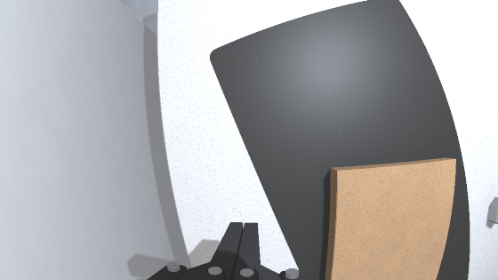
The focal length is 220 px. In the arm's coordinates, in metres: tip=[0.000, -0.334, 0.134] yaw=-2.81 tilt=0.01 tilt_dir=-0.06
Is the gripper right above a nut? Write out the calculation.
Nut: pixel (495, 209)
Spot straight below the gripper: (253, 193)
Error right in the image ~ 0.372 m
Error up in the image ~ -0.052 m
Image right, in the arm's axes = (cos(yaw), sin(yaw)) = (cos(-2.81), sin(-2.81)) = (-0.946, -0.326)
Image up, in the arm's axes = (-sin(yaw), cos(yaw)) = (0.326, -0.946)
Move = error right * image right + error up * image up = 0.372 * (-0.946, -0.326) + (-0.052) * (0.326, -0.946) = (-0.369, -0.072) m
Target = tip + move = (0.000, -0.334) + (-0.369, -0.072) = (-0.369, -0.406) m
Distance to move = sqrt((-0.369)**2 + (-0.072)**2) = 0.376 m
Lined up (within 0.02 m)? 0.376 >= 0.02, so no
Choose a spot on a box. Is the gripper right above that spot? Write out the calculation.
Box: pixel (386, 234)
Spot straight below the gripper: (253, 193)
Error right in the image ~ 0.138 m
Error up in the image ~ -0.043 m
Image right, in the arm's axes = (cos(yaw), sin(yaw)) = (cos(-2.81), sin(-2.81)) = (-0.946, -0.326)
Image up, in the arm's axes = (-sin(yaw), cos(yaw)) = (0.326, -0.946)
Move = error right * image right + error up * image up = 0.138 * (-0.946, -0.326) + (-0.043) * (0.326, -0.946) = (-0.145, -0.004) m
Target = tip + move = (0.000, -0.334) + (-0.145, -0.004) = (-0.145, -0.338) m
Distance to move = sqrt((-0.145)**2 + (-0.004)**2) = 0.145 m
Lined up (within 0.02 m)? 0.145 >= 0.02, so no
